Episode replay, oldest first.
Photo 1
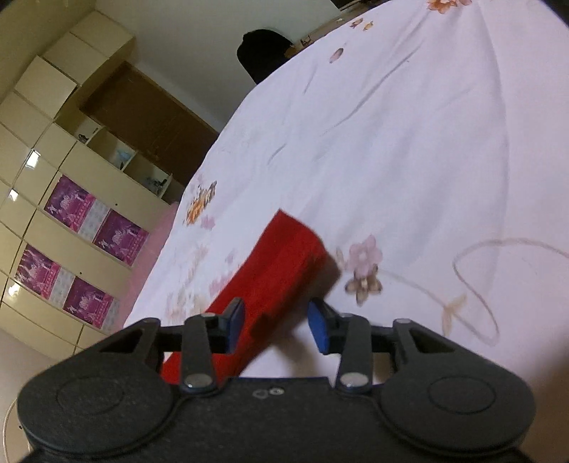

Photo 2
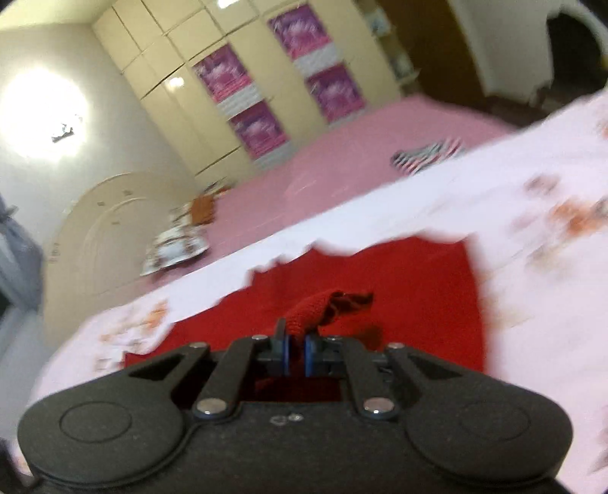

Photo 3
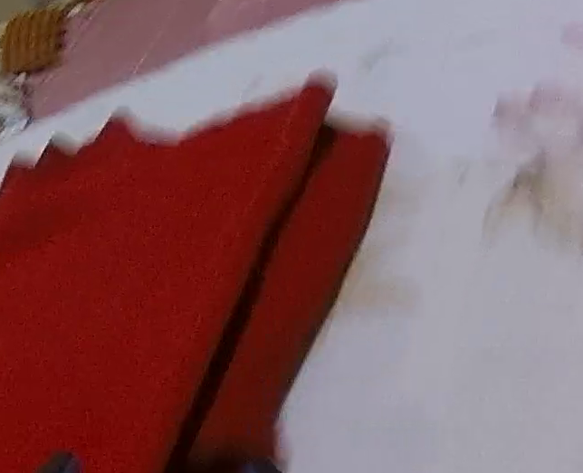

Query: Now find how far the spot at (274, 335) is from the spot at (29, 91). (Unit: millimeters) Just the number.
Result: 1713
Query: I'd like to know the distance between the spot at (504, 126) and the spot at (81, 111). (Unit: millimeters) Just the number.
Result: 326
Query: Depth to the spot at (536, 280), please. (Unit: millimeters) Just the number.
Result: 203
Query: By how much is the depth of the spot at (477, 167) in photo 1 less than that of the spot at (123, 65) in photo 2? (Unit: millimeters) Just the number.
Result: 1689
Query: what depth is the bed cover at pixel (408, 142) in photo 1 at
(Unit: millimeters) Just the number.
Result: 165
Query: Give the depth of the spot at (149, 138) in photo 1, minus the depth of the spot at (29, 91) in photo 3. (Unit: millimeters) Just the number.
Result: 955
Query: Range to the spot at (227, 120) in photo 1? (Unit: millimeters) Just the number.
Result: 3005
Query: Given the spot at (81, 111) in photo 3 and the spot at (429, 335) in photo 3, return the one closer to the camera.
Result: spot at (429, 335) in photo 3
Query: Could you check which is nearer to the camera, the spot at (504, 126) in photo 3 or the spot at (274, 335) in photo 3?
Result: spot at (274, 335) in photo 3
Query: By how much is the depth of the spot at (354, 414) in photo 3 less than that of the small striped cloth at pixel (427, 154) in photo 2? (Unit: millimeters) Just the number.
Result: 659
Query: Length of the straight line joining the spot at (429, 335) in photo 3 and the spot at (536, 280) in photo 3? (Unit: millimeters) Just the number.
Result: 39
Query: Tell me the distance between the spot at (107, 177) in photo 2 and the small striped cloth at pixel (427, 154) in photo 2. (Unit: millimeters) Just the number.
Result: 1871
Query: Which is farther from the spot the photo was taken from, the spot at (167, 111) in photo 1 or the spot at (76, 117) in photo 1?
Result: spot at (167, 111) in photo 1
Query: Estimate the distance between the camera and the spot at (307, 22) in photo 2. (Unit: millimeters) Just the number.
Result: 1717
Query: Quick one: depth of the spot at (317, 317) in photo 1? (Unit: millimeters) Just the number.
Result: 112
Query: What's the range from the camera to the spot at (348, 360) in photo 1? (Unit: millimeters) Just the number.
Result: 68
